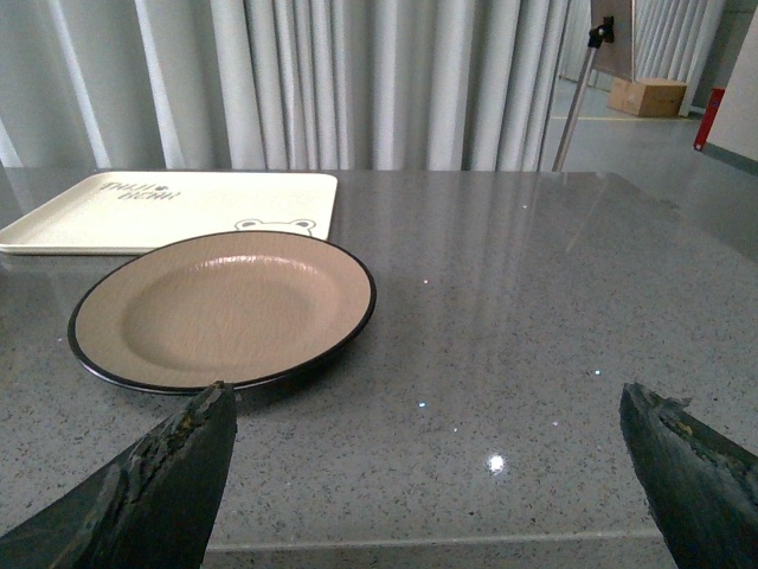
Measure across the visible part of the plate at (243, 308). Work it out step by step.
True span ≈ 22.0 cm
Opposite edges: (69, 325), (374, 297)
Apparent span = √((374 - 69)² + (325 - 297)²) = 306 px
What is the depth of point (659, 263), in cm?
52.5
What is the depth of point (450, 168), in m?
0.828
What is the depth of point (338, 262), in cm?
42.1
